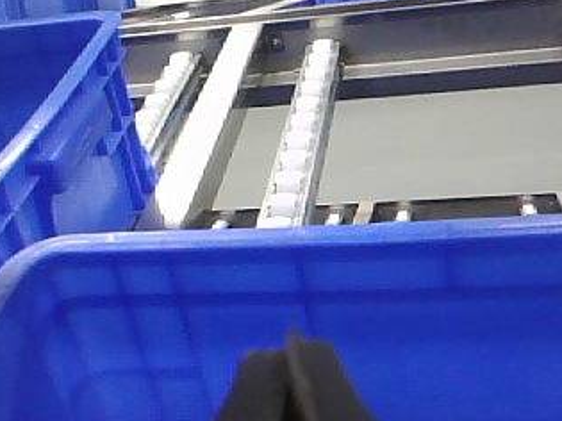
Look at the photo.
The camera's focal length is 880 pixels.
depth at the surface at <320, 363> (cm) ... 11
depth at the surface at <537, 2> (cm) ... 102
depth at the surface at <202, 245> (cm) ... 42
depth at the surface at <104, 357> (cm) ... 47
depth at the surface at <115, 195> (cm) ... 70
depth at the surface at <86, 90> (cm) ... 64
